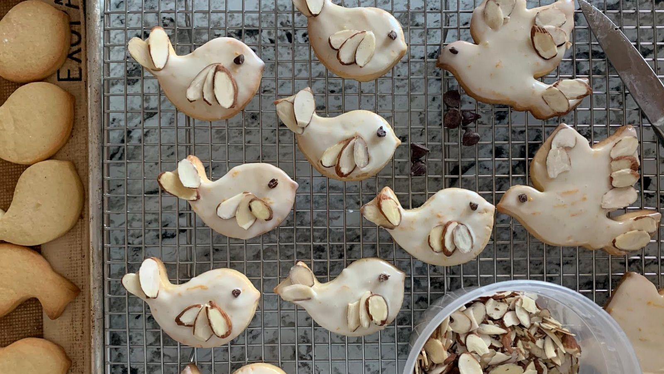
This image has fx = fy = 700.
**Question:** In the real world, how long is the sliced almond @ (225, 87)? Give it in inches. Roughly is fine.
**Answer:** 1

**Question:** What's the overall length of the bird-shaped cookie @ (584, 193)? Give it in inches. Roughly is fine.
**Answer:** 3

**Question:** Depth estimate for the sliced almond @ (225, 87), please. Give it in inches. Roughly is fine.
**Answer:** 14

